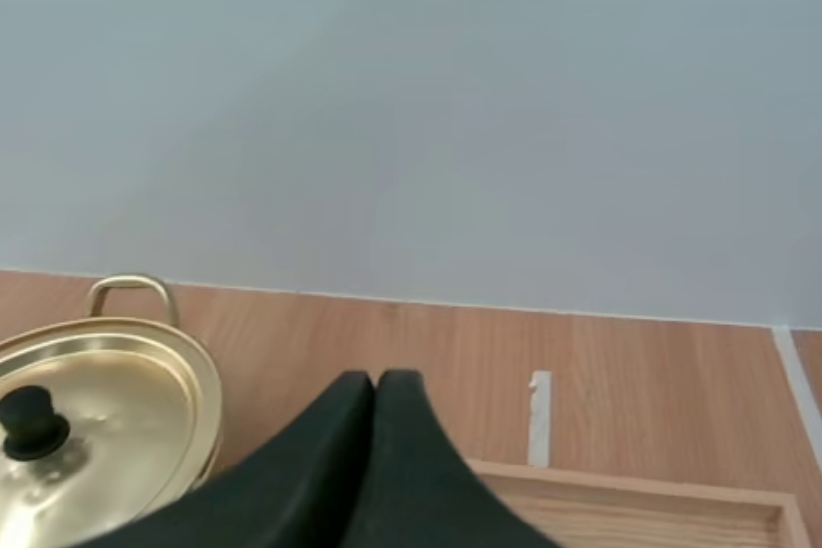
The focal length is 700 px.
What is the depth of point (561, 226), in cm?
45.8
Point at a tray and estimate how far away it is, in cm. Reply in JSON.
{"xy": [653, 489], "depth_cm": 35.5}
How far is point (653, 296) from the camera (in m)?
0.483
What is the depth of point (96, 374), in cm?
36.6
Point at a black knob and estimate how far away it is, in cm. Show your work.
Location: (33, 420)
Edges: (20, 388), (43, 457)
Apparent span = √((43 − 20)² + (457 − 388)²) = 73 px
True span ≈ 3.3 cm
Distance from the camera = focal length × true span ÷ apparent span = 700 × 3.3 ÷ 73 = 31.6 cm
